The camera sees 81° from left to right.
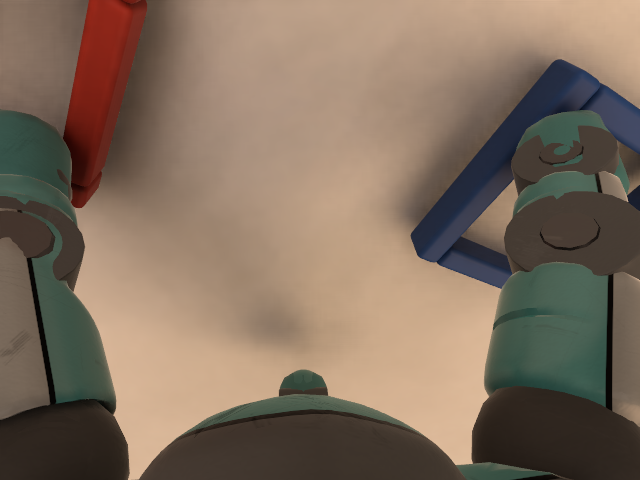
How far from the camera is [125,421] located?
0.245m

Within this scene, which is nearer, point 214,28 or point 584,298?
point 584,298

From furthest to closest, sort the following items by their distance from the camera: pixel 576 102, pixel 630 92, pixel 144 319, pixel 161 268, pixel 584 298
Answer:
pixel 144 319, pixel 161 268, pixel 630 92, pixel 576 102, pixel 584 298

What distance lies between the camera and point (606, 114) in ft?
0.339

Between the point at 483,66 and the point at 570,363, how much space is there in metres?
0.093

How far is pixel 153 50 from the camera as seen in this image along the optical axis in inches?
4.19

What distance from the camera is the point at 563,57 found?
0.113 metres

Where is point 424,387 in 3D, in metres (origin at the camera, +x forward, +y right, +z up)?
(0.236, 0.066, -0.093)

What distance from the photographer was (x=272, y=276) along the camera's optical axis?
0.167 metres

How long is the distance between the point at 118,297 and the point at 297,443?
168mm

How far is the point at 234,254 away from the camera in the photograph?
0.516ft

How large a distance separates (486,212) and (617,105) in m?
0.056

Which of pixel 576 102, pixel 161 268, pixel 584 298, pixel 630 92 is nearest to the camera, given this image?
pixel 584 298

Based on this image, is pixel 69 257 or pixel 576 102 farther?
pixel 576 102

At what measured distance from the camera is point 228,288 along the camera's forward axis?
0.170 metres

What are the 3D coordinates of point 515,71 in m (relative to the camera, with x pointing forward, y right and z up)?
(0.115, 0.060, 0.052)

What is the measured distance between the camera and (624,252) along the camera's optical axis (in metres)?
0.063

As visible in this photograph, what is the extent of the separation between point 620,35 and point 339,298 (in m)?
0.137

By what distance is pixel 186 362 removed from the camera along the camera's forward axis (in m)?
0.206

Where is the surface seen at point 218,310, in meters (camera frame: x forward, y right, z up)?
(0.179, -0.049, -0.034)

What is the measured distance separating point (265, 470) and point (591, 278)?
6.2 cm

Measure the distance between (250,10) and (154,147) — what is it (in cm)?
5.4

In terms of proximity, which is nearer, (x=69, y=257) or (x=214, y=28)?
(x=69, y=257)
